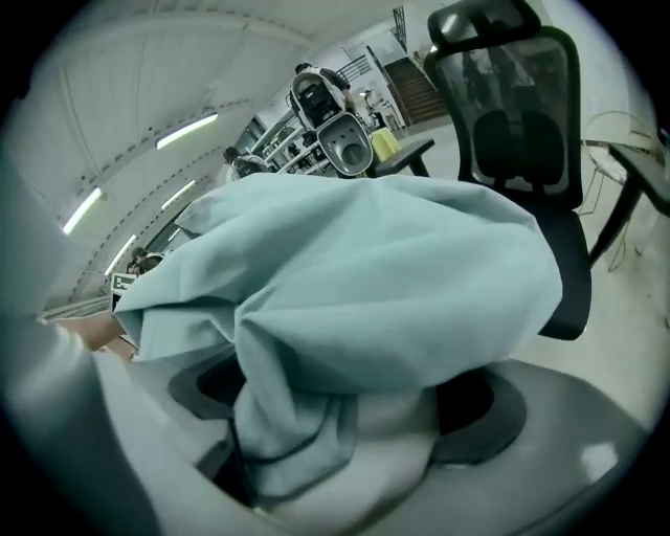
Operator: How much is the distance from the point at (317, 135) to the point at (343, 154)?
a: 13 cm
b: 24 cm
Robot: b
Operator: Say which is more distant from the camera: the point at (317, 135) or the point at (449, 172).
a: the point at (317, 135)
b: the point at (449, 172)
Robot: b
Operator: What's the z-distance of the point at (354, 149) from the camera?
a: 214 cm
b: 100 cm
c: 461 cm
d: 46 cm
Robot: b
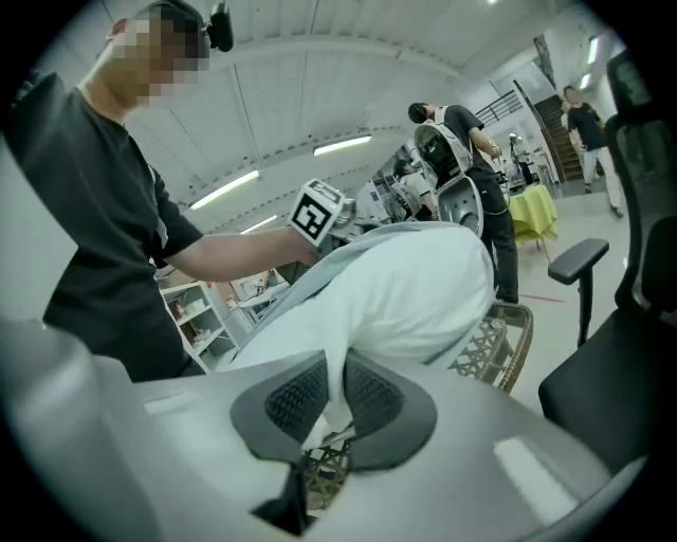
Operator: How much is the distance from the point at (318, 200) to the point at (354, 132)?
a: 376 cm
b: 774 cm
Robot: a
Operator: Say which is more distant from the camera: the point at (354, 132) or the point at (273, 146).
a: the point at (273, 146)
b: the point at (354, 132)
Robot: b
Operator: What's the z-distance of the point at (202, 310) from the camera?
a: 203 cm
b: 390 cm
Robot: a
